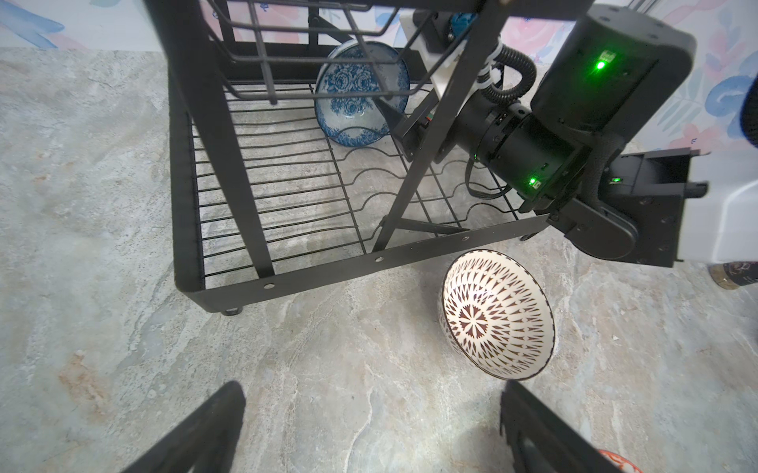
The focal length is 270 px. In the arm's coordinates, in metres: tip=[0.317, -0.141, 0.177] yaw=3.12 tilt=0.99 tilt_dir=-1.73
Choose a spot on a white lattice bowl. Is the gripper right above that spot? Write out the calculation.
White lattice bowl: pixel (496, 314)
Going straight down, the gripper lands at: (333, 400)
Offset right in the image ≈ 0.171 m
Offset up in the image ≈ 0.075 m
Image right, in the arm's axes = (cos(yaw), sin(yaw)) = (cos(3.12), sin(3.12)) = (-1.000, 0.022)
Image up, in the arm's axes = (-sin(yaw), cos(yaw)) = (-0.022, -1.000)
Move = offset right * image right + offset up * image up = 0.171 * (-1.000, 0.022) + 0.075 * (-0.022, -1.000) = (-0.173, -0.071) m
Goal = tip + move = (0.317, -0.141) + (-0.173, -0.071) = (0.144, -0.212) m
Length of the move = sqrt((-0.173)^2 + (-0.071)^2) = 0.187 m
Lined up (within 0.02 m)? 0.187 >= 0.02, so no
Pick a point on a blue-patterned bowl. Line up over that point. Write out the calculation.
Blue-patterned bowl: pixel (351, 120)
Going straight down, the gripper lands at: (333, 400)
Offset right in the image ≈ 0.003 m
Offset up in the image ≈ 0.311 m
Image right, in the arm's axes = (cos(yaw), sin(yaw)) = (cos(3.12), sin(3.12)) = (-1.000, 0.022)
Image up, in the arm's axes = (-sin(yaw), cos(yaw)) = (-0.022, -1.000)
Move = offset right * image right + offset up * image up = 0.003 * (-1.000, 0.022) + 0.311 * (-0.022, -1.000) = (-0.010, -0.311) m
Goal = tip + move = (0.317, -0.141) + (-0.010, -0.311) = (0.307, -0.452) m
Length of the move = sqrt((-0.010)^2 + (-0.311)^2) = 0.311 m
Lined up to begin with (within 0.02 m)? 0.311 >= 0.02, so no
